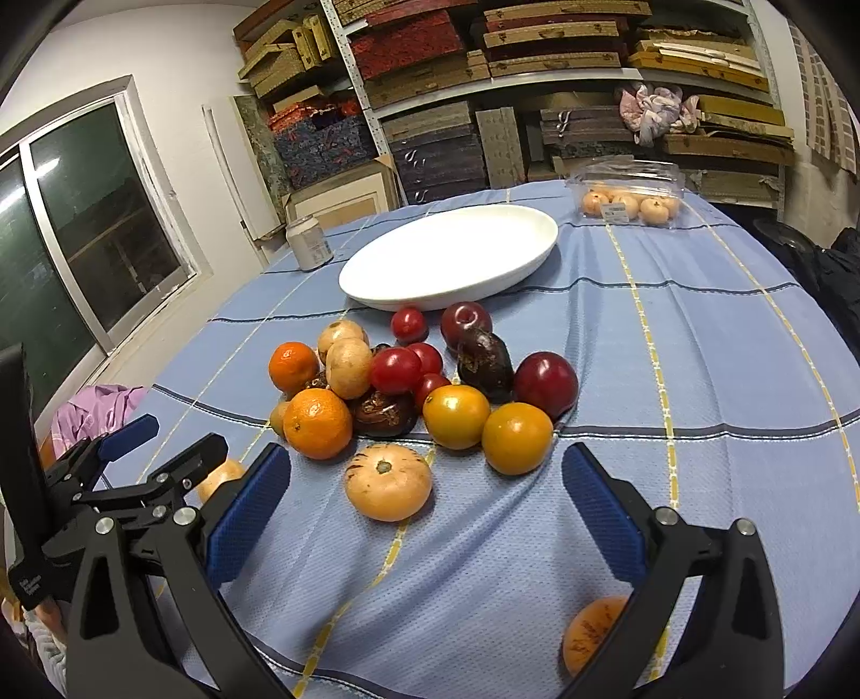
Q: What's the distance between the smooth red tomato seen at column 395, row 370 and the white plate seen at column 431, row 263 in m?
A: 0.244 meters.
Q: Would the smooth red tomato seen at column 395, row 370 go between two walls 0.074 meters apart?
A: Yes.
